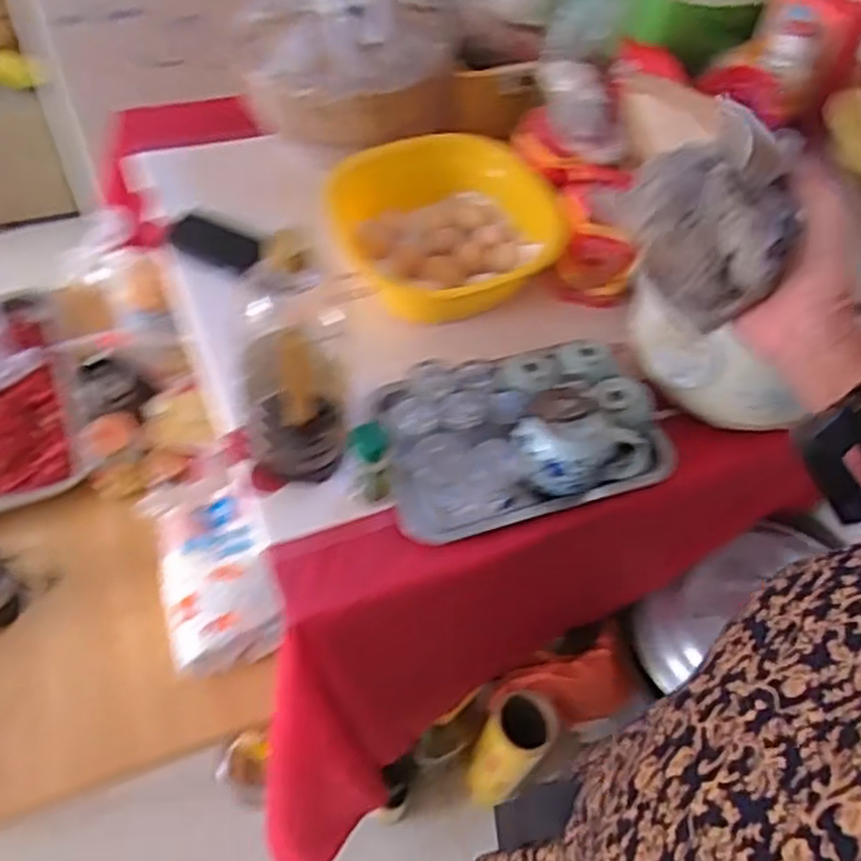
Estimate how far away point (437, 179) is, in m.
0.924
